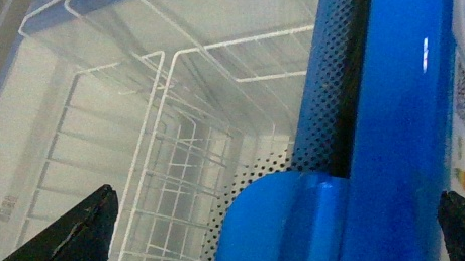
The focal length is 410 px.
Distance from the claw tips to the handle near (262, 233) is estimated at 29 millimetres.
